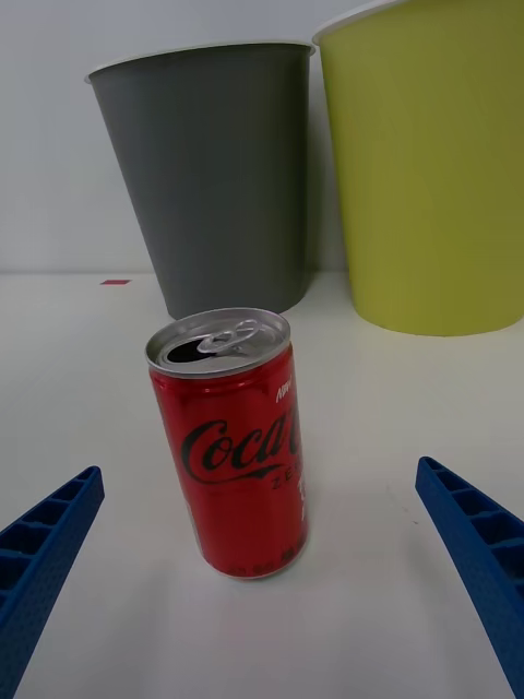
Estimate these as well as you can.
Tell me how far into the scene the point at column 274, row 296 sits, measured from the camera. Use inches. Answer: 16.7 inches.
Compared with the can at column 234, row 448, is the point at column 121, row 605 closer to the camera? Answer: No.
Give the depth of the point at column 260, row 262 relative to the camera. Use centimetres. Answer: 40.0 centimetres.
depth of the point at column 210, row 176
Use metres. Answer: 0.352 metres.
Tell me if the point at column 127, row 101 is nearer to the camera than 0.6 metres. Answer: Yes.
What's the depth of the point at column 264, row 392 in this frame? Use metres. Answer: 0.138 metres.
